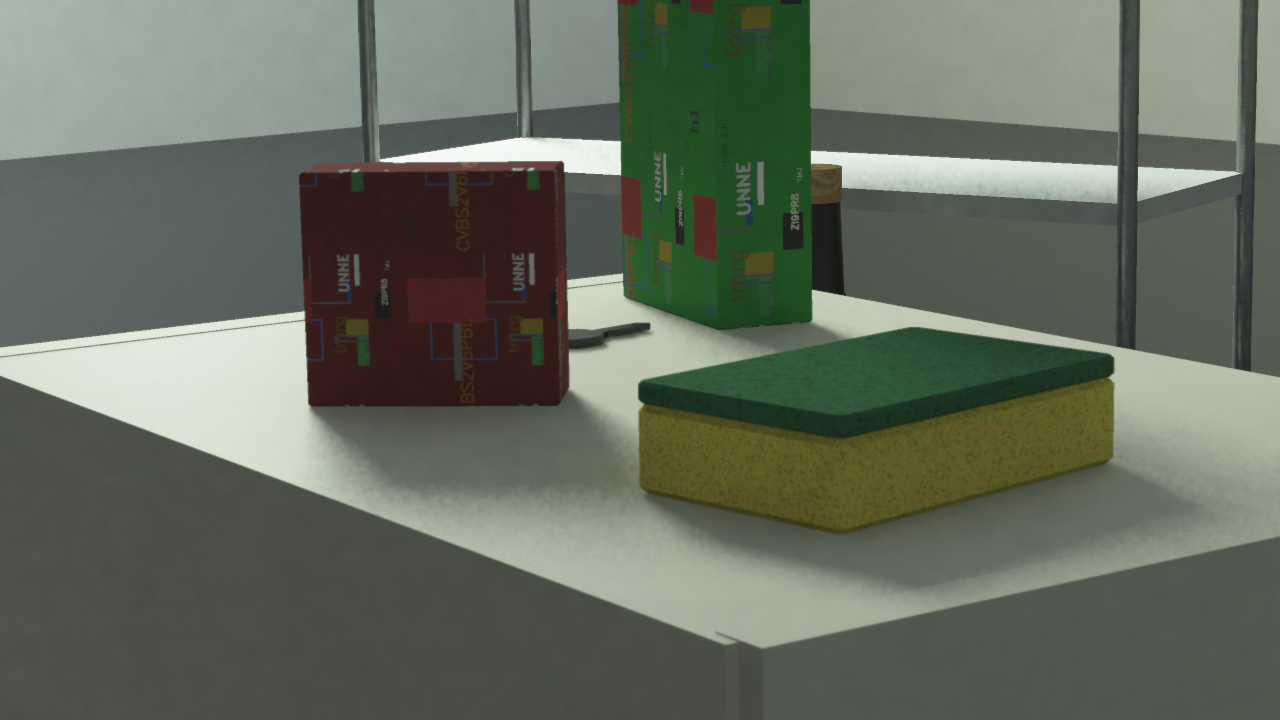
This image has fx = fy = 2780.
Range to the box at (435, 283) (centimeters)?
85.9 centimeters
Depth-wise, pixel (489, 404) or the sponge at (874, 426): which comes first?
the sponge at (874, 426)
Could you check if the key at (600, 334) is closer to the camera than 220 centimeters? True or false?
true
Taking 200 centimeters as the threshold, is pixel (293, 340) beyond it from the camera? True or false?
false
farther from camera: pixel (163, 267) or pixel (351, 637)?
pixel (163, 267)
